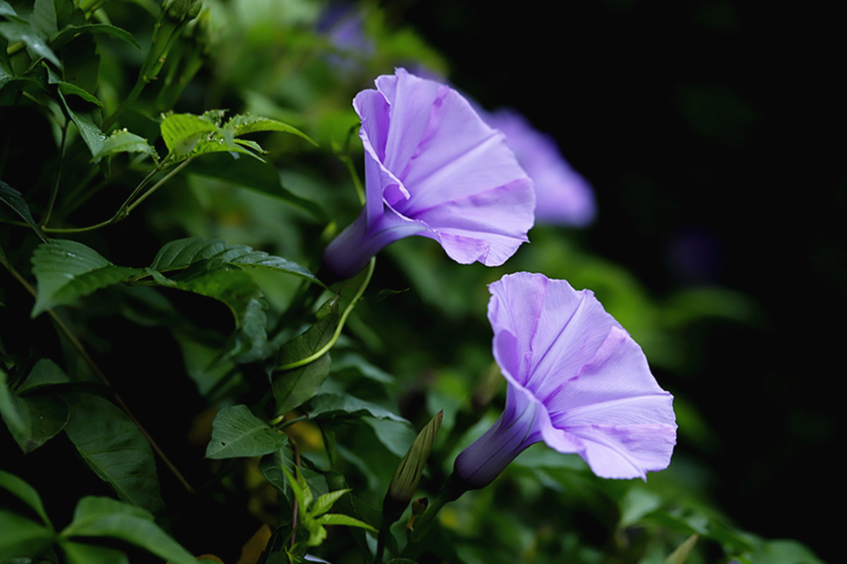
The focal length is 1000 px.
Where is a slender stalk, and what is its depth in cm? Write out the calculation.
Location: (126, 204)
Edges: (45, 231), (192, 160)
Size in the image = sqrt((192 - 45)**2 + (231 - 160)**2) = 163 px
Physical size ~ 4.8 cm
Distance = focal length * physical size / size in the image = 1000 * 4.8 / 163 = 29.4 cm
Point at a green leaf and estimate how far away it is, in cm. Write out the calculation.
Location: (223, 255)
Edges: (160, 250), (322, 284)
Size in the image = sqrt((322 - 160)**2 + (284 - 250)**2) = 166 px
Physical size ~ 4.7 cm
Distance = focal length * physical size / size in the image = 1000 * 4.7 / 166 = 28.3 cm
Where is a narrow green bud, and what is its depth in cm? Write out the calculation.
Location: (410, 471)
Edges: (386, 522), (439, 411)
Size in the image = sqrt((439 - 386)**2 + (522 - 411)**2) = 123 px
Physical size ~ 3.6 cm
Distance = focal length * physical size / size in the image = 1000 * 3.6 / 123 = 29.3 cm
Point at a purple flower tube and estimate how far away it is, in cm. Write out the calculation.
Location: (568, 386)
Edges: (490, 284), (641, 478)
Size in the image = sqrt((641 - 490)**2 + (478 - 284)**2) = 246 px
Physical size ~ 7.5 cm
Distance = focal length * physical size / size in the image = 1000 * 7.5 / 246 = 30.5 cm
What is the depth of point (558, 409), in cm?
31.1
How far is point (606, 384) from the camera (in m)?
0.309
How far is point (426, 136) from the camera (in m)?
0.344
